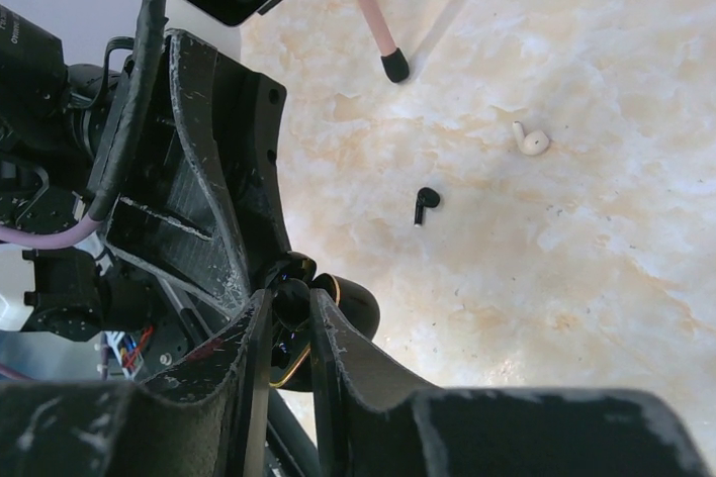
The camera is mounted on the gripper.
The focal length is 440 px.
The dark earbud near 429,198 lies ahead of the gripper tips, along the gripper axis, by 165 millimetres.
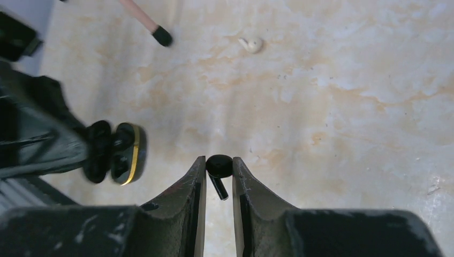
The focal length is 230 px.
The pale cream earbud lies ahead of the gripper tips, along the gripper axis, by 163 millimetres.
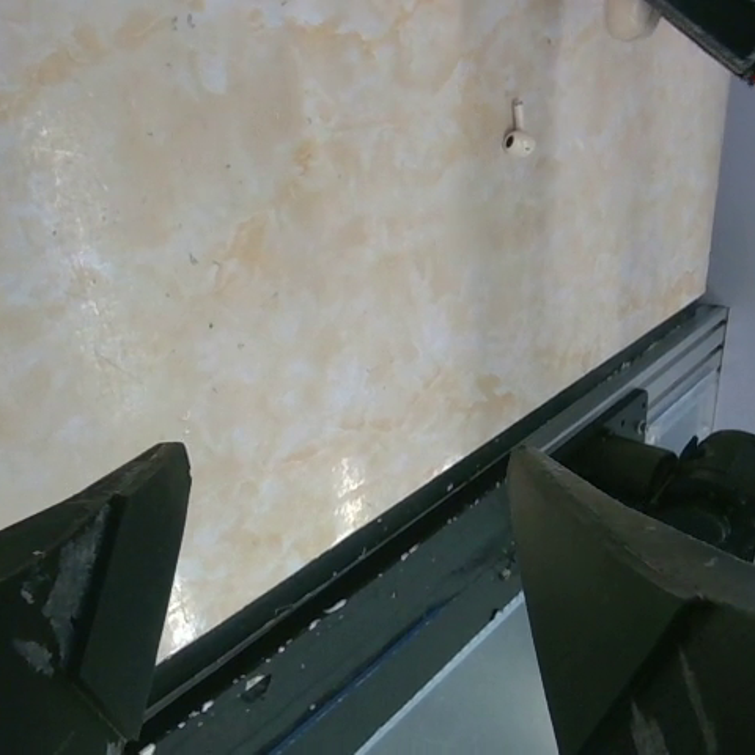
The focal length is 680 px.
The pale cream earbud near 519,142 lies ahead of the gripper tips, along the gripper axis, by 284 millimetres.
